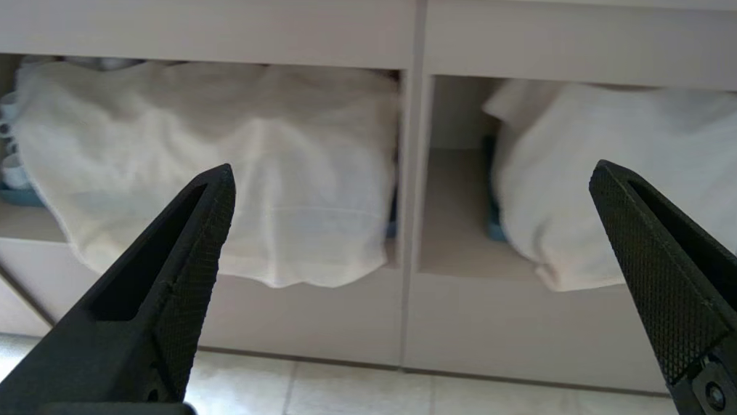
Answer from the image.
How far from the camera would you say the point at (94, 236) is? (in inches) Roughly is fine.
Maybe 34 inches.
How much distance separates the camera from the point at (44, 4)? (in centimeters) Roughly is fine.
Looks like 53 centimeters.
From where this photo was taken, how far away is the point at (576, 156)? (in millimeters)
Somewhere near 705 millimeters.
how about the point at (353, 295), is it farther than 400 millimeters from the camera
yes
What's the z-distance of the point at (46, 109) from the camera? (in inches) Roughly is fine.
33 inches, roughly.
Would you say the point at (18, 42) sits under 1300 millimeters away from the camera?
yes
